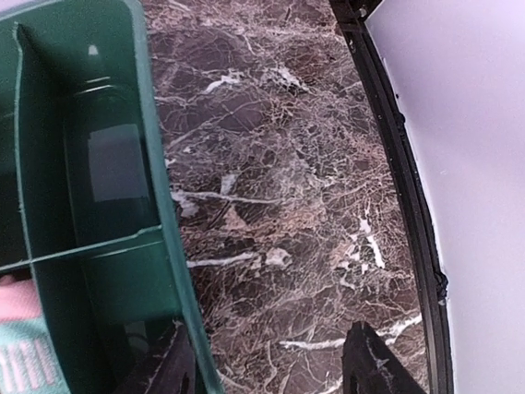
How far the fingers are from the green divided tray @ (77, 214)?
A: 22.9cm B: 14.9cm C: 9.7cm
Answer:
B
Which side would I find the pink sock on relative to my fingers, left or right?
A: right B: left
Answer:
B
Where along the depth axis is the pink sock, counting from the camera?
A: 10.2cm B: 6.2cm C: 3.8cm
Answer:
A
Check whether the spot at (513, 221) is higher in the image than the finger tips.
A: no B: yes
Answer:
B
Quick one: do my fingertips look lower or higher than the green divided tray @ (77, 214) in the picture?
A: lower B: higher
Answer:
A
